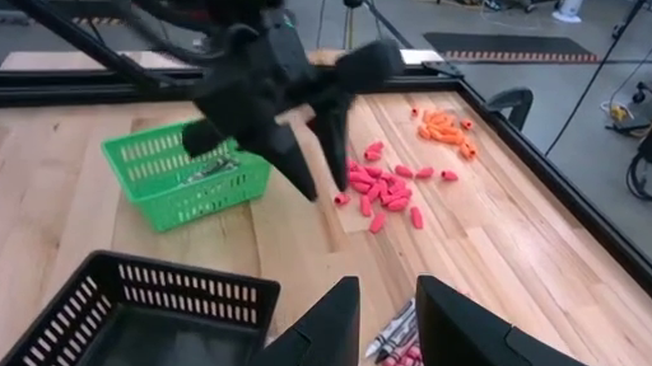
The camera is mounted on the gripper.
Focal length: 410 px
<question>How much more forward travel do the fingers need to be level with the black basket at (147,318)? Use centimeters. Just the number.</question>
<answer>20.0</answer>
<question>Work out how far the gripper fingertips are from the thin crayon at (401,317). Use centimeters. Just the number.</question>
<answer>27.4</answer>
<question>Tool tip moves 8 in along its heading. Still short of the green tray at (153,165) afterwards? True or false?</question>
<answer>true</answer>
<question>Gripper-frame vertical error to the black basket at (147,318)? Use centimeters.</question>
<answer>down 14.3</answer>
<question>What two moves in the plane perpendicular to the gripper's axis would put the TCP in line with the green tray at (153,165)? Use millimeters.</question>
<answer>left 240; down 50</answer>
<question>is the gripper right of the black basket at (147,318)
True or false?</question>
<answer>true</answer>
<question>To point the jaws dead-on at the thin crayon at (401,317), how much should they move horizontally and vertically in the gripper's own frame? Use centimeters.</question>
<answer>right 3.2; down 15.7</answer>
